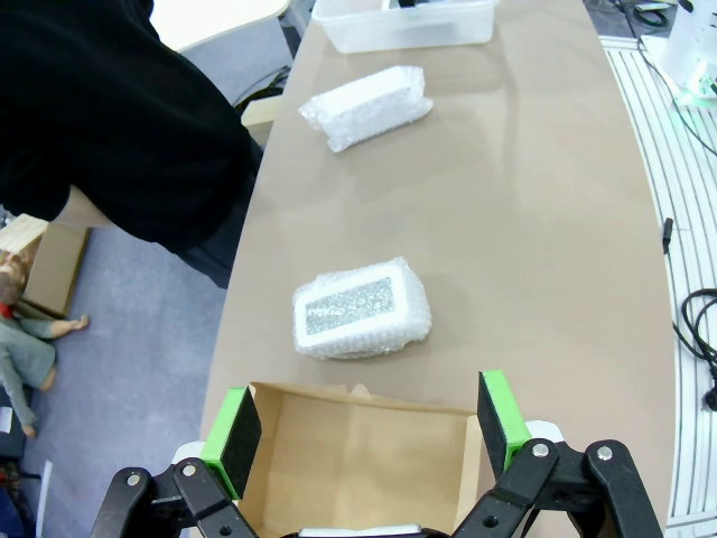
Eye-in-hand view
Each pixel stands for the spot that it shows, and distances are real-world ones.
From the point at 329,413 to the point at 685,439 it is 52.4 centimeters.
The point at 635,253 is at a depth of 43.1 centimeters.
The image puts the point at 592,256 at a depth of 44.8 centimeters.
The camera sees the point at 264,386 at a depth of 42.1 centimeters.
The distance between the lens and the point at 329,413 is 46.4 centimeters.
